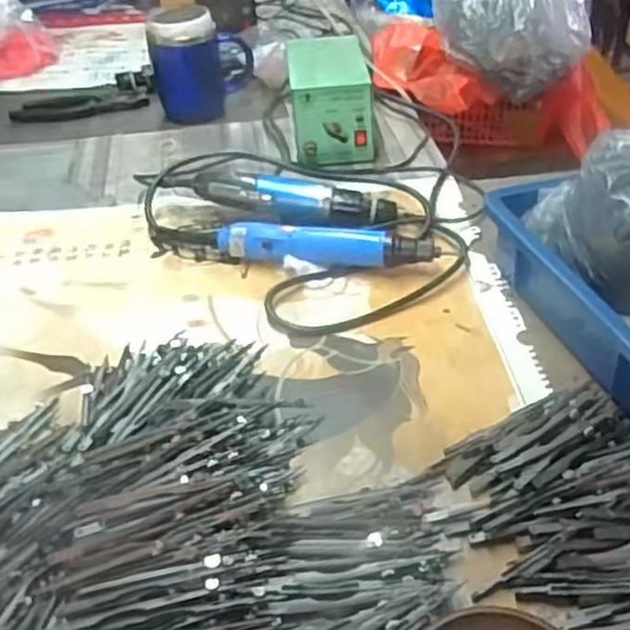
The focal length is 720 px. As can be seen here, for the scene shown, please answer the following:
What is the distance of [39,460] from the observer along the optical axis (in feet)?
1.693

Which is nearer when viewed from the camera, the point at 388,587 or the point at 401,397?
the point at 388,587

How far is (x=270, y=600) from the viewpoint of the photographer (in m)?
0.424

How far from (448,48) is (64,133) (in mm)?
520

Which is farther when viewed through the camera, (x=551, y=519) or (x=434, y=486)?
(x=434, y=486)

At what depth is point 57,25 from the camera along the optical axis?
1276mm

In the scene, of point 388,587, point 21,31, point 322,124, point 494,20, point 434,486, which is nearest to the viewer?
point 388,587

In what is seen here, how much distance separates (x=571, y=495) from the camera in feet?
1.480

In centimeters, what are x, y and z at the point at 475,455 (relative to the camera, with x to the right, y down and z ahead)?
(11.3, 9.8, 49.3)

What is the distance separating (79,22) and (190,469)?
41.96 inches

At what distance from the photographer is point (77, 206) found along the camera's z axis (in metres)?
0.817

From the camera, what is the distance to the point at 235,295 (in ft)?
2.202

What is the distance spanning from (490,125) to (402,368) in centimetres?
60.8

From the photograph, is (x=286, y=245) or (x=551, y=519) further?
(x=286, y=245)

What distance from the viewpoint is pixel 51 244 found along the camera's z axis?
75.1cm

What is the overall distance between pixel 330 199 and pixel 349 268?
8.5 centimetres

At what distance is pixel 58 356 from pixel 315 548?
296 mm

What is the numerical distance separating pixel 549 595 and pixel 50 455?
34.4cm

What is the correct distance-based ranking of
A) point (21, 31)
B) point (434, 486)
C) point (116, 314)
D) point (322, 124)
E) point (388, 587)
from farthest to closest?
point (21, 31)
point (322, 124)
point (116, 314)
point (434, 486)
point (388, 587)

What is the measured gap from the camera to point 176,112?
3.164 feet

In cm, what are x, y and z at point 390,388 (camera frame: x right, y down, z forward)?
(6.2, 5.9, 57.2)

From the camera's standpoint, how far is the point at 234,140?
0.927 m

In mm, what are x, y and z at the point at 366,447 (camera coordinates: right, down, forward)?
(39, 97, 526)
